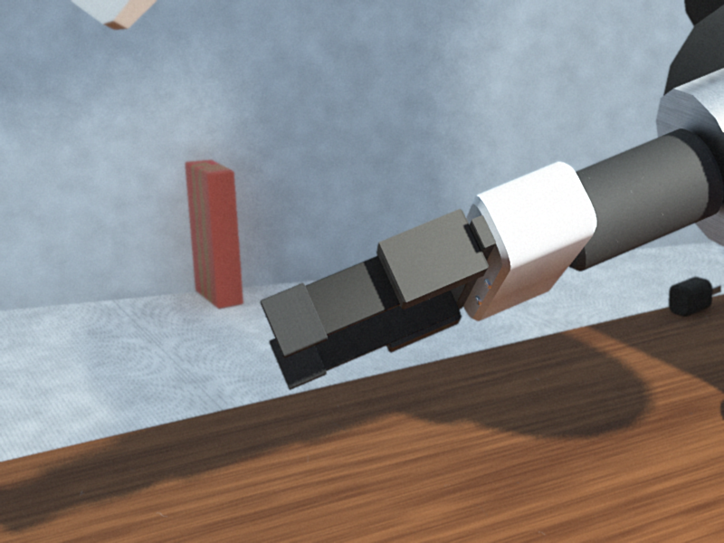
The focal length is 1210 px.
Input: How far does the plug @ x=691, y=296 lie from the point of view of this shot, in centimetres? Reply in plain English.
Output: 100.2 centimeters from the camera.
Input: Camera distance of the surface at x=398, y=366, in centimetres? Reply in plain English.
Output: Its depth is about 256.0 centimeters.
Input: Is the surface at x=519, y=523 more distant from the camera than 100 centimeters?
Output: no
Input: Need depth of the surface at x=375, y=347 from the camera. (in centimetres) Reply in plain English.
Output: Roughly 60.7 centimeters from the viewpoint.
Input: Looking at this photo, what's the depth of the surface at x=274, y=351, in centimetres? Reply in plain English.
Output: The surface at x=274, y=351 sits about 60.3 centimeters away.
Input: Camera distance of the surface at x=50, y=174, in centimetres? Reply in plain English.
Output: Somewhere near 292.3 centimeters.
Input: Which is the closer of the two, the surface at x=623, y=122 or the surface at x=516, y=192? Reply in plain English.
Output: It looks like the surface at x=516, y=192 is nearer.
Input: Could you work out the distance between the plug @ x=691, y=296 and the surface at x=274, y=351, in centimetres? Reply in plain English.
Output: Just about 51.0 centimeters.
